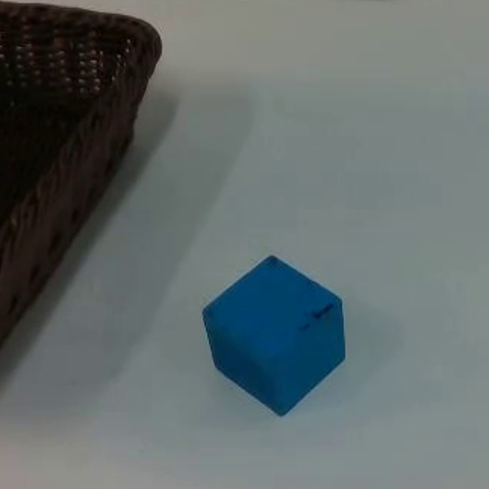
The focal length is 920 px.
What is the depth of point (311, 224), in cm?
55.7
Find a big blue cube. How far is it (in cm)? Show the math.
Pixel: (276, 333)
Endpoints: (231, 286), (323, 378)
Apparent size = sqrt((323 - 231)^2 + (378 - 286)^2) = 130 px
Physical size ≈ 6.7 cm
Depth = focal length * physical size / apparent size = 920 * 6.7 / 130 = 47.4 cm
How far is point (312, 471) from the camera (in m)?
0.446
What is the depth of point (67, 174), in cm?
48.9
